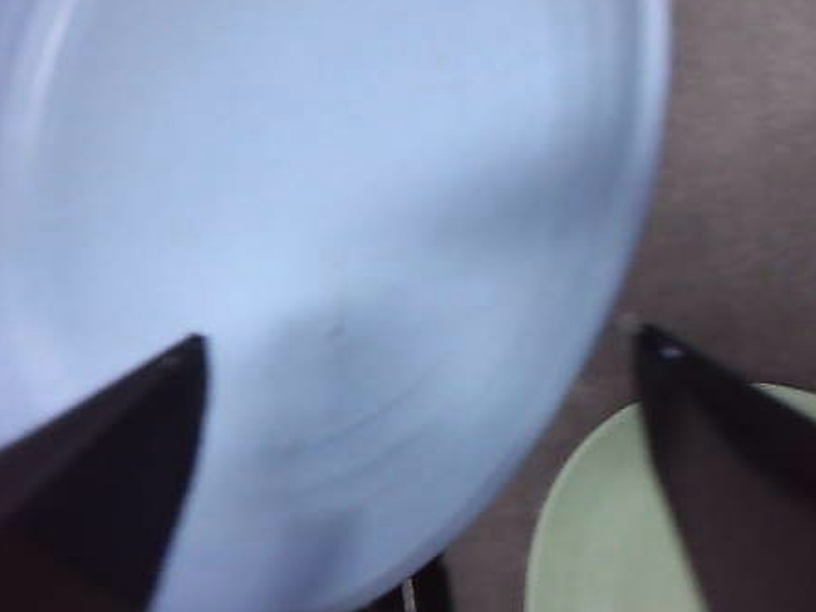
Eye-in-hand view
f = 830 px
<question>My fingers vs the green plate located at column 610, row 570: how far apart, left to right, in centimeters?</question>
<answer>Right 7.6 cm</answer>
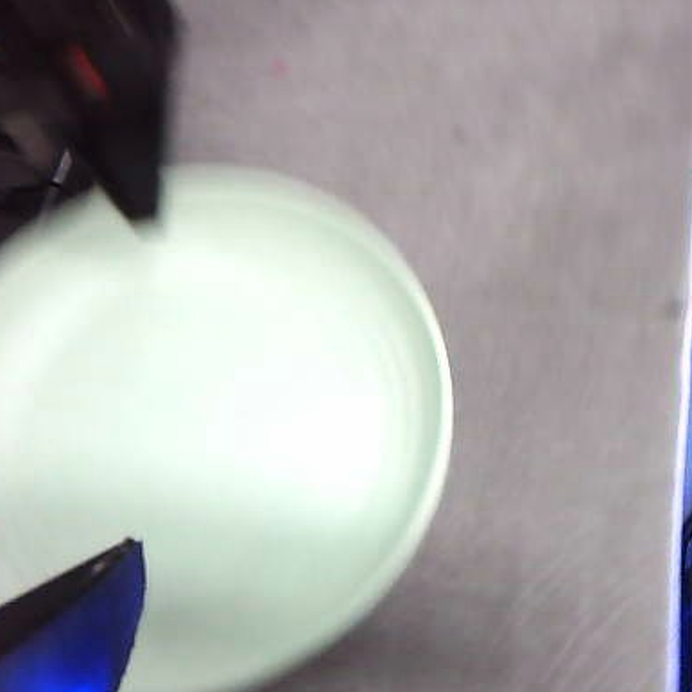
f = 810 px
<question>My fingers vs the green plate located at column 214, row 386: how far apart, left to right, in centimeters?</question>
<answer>Left 7.9 cm</answer>
